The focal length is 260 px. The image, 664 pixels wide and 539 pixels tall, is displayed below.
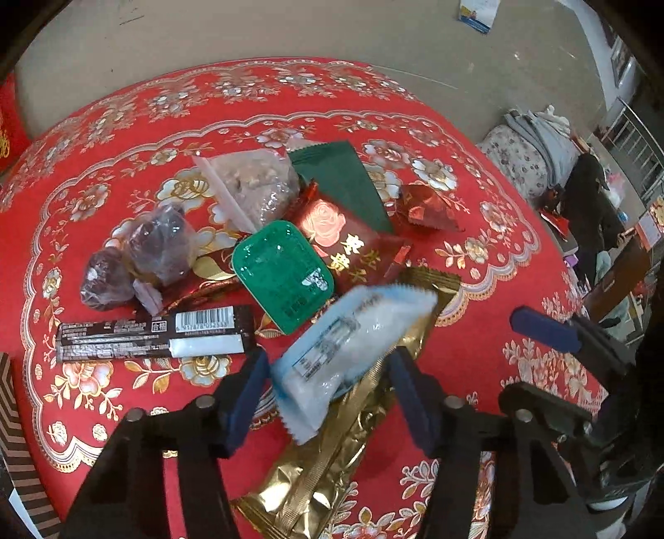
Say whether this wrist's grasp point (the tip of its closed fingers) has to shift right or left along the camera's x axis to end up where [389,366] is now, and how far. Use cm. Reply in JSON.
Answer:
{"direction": "right", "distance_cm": 2.8}

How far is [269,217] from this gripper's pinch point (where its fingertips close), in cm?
8.2

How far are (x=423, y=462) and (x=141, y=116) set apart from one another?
0.460 m

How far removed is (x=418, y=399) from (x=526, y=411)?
4.3 centimetres

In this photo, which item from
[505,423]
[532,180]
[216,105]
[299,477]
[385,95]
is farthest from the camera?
[532,180]

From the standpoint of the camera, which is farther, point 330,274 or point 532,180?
point 532,180

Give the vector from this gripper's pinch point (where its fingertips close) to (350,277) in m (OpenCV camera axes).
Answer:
(0.013, -0.039, 0.014)

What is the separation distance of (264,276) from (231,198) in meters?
0.058

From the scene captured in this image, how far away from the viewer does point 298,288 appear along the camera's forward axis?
5.31 inches

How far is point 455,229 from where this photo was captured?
17.5cm

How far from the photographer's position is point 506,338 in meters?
0.174

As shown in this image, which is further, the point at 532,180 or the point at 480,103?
the point at 532,180

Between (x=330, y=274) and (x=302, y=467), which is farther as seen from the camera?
(x=330, y=274)

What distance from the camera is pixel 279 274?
131 millimetres

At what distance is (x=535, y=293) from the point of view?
20.8 cm

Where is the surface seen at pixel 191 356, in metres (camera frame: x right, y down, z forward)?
(-0.072, 0.037, 0.117)

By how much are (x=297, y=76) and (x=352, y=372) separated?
1.475ft

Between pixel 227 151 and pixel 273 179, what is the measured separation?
0.096m

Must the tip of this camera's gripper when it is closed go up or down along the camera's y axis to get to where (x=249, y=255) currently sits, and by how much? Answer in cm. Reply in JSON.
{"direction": "up", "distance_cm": 5.0}

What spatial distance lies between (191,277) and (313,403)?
0.095 meters

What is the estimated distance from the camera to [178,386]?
11.3cm

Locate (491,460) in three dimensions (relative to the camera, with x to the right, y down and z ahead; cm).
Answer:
(11.9, 12.7, 12.4)

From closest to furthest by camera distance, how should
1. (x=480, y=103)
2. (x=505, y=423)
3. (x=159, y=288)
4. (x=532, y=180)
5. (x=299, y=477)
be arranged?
(x=505, y=423) < (x=299, y=477) < (x=159, y=288) < (x=480, y=103) < (x=532, y=180)

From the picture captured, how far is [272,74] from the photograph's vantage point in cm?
31.4

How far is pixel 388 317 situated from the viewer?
0.367 feet

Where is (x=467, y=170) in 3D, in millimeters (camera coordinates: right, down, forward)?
(186, -154, 278)

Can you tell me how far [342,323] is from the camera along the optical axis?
111mm
